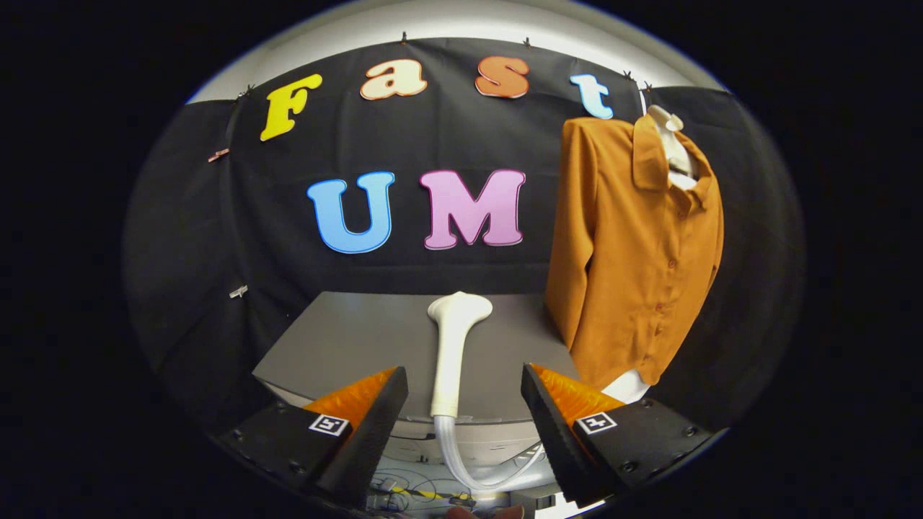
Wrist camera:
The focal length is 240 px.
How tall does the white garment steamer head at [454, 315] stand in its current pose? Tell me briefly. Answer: Its top is 34 mm up.
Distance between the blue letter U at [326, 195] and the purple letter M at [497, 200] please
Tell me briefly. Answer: Looks like 585 mm.
